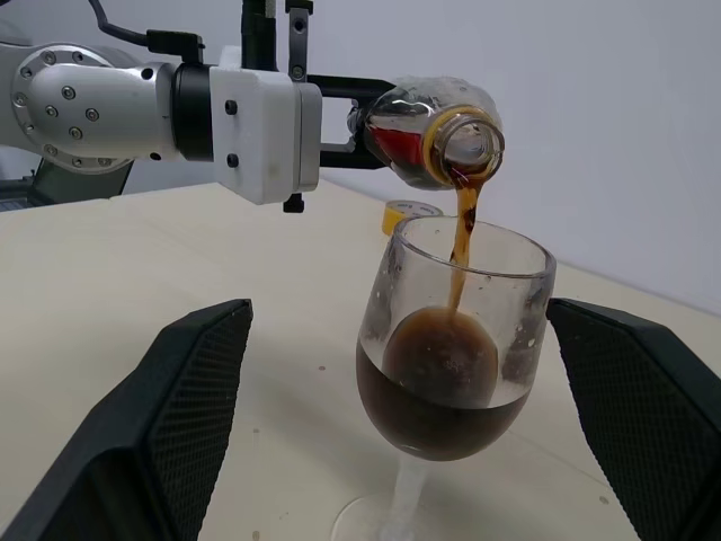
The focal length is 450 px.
The width of the bottle at (434, 129) is 4.7 cm.
The distance between the lens and the drink at (426, 397) is 15.5 cm.
The camera's distance to the bottle at (434, 129) comes out to 16.4 cm.
